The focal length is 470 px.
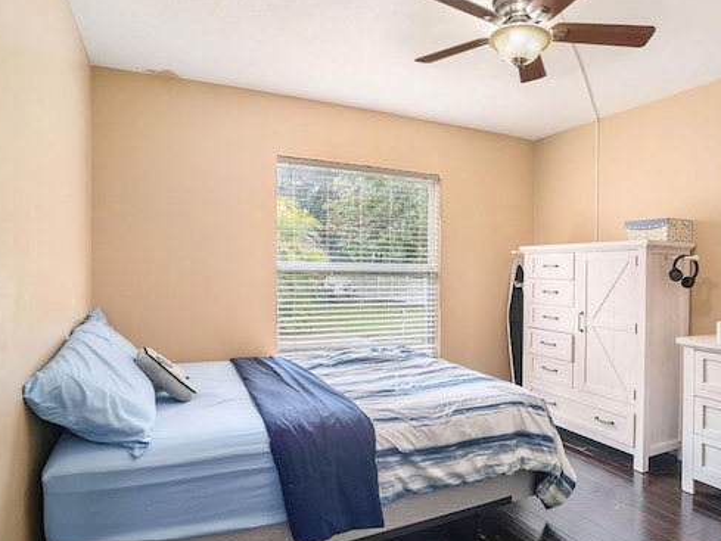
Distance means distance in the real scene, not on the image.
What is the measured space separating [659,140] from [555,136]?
1.04m

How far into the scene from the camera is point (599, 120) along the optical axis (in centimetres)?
378

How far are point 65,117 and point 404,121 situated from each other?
2430 mm

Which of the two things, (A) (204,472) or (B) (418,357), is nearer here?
(A) (204,472)

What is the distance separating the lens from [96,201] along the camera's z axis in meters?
3.17

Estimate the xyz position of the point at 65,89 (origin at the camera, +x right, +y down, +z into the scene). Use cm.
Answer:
(-137, -85, 237)

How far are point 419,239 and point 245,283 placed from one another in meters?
1.50

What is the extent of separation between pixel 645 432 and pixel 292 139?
320cm

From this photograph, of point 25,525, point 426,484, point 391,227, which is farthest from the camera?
point 391,227

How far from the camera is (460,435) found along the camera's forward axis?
2.07 metres

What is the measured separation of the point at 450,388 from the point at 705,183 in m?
2.34

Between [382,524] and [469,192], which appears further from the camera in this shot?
[469,192]

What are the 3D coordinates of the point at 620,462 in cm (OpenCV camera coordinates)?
(178, 131, 303)

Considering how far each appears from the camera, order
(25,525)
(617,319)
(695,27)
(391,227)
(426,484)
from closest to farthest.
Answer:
(25,525) → (426,484) → (695,27) → (617,319) → (391,227)

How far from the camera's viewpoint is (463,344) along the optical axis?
4.14 metres

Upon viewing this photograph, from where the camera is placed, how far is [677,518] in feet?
7.48

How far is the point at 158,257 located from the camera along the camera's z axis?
3.29 meters

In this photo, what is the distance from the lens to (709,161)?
2.99 metres

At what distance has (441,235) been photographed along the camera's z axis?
4059 millimetres

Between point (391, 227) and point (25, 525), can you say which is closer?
point (25, 525)

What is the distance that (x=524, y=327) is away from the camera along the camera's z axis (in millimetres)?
3890

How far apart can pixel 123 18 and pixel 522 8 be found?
2022 millimetres

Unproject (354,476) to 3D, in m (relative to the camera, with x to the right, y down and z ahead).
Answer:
(-0.02, 0.82, 1.85)
